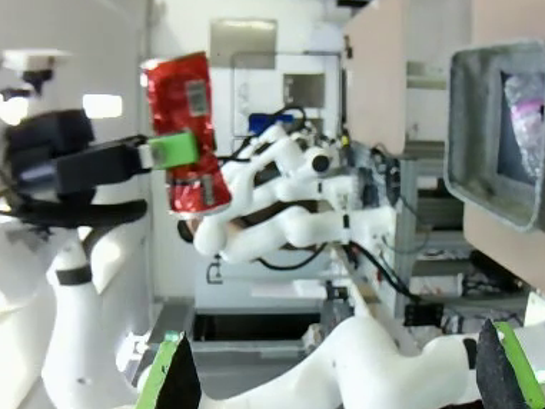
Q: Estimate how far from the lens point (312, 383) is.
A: 2.5 ft
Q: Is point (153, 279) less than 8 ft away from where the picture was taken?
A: no
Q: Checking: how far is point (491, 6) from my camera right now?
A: 2.5 ft
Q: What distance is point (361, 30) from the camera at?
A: 7.3 ft
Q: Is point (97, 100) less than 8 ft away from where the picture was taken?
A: no
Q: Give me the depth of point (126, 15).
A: 16.6 ft
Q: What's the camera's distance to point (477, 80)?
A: 2.5 ft
